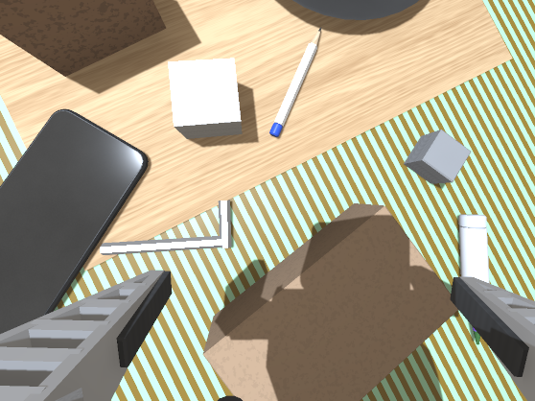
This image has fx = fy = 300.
The side offset from the fingertips to the hex key works out to 83 mm left.
Centering the claw on the block near <204, 98> means moving it 59 mm left and 63 mm up.
From the fingertips, the distance to the pencil near <294, 86> comes to 165 mm.
Centering the claw on the block near <437, 157> means moving it 102 mm right and 21 mm up.
The gap between the jaw tips and the spot at <312, 28> is about 210 mm.
The approach-axis offset between the TCP and the marker near <474, 249> is 120 mm.
